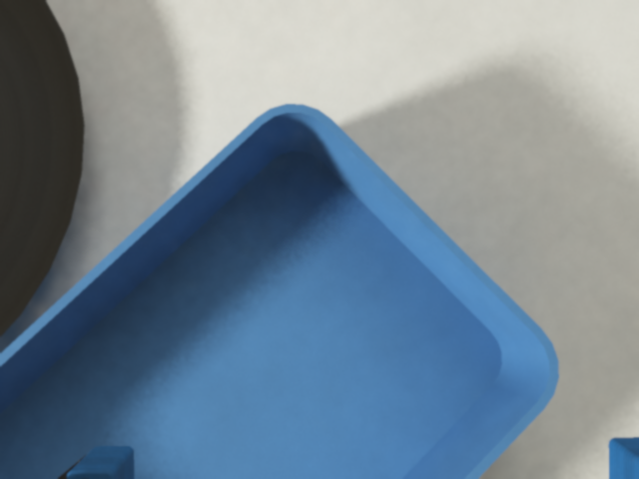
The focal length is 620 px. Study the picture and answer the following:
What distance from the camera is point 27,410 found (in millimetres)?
274

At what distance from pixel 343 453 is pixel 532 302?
111mm

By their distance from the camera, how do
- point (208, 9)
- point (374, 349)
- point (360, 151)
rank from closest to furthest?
point (360, 151) → point (374, 349) → point (208, 9)

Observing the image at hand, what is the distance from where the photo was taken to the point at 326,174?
290 millimetres

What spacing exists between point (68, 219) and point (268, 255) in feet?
0.287

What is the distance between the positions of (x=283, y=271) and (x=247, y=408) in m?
0.063

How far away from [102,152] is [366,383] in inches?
6.46

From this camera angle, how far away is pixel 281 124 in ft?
0.810

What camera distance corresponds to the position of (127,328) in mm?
279

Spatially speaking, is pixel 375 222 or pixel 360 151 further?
pixel 375 222

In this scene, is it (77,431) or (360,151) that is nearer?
(360,151)

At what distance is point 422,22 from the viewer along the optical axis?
11.93 inches

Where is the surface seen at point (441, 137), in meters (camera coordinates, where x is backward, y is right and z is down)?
(-0.296, 0.059, -0.049)

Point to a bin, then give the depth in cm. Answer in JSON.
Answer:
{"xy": [279, 332], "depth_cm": 28.0}

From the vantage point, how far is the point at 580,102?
299mm

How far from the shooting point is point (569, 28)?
0.304 m

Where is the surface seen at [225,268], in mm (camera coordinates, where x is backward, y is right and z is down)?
(-283, -43, 14)

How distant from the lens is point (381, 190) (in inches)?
9.53
